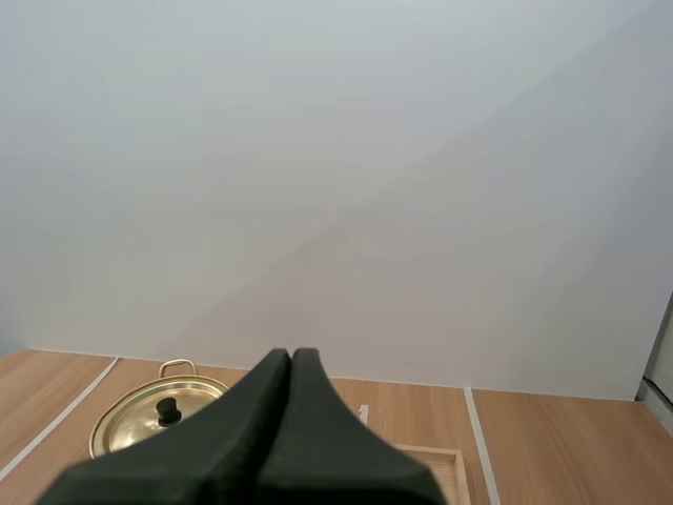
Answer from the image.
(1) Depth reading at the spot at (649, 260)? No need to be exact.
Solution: 550 millimetres.
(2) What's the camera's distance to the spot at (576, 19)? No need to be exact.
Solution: 456 millimetres.
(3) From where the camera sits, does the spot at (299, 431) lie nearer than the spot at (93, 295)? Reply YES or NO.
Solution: YES.
